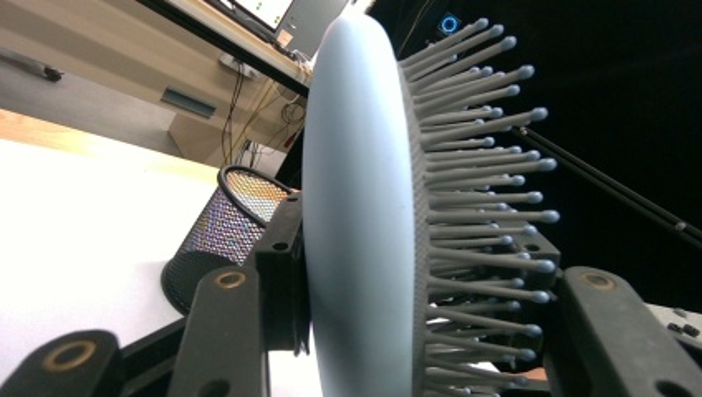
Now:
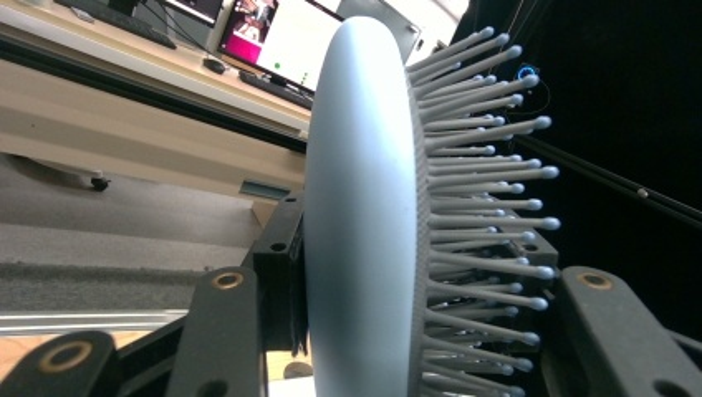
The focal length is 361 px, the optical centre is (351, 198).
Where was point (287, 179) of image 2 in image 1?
[213, 95]
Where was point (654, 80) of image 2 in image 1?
[543, 42]
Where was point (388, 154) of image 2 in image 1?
moved
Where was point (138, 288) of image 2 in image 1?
hidden
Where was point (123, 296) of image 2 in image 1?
hidden
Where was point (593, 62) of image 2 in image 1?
[502, 21]
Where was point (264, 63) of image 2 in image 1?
out of view
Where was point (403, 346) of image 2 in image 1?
moved
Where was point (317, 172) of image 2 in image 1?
moved
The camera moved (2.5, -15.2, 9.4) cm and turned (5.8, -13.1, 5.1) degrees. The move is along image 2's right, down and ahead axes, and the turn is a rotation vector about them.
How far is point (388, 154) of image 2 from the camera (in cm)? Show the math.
Same point in image 1: it moved, so can't triangulate
Estimated depth ≈ 6.7 cm
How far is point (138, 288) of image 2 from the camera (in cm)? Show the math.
Same point in image 1: hidden, so can't triangulate
Estimated depth ≈ 123.9 cm
